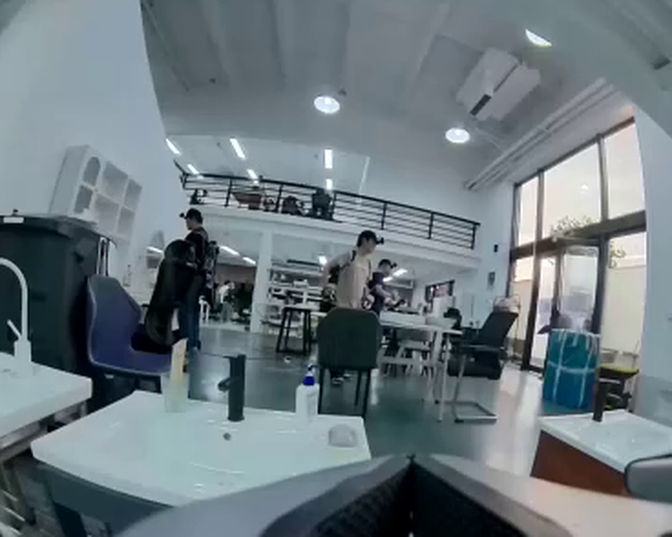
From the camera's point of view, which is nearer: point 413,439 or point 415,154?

Point 413,439.

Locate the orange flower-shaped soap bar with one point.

No orange flower-shaped soap bar visible.

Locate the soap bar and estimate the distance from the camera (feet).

346,435, 1.9 feet

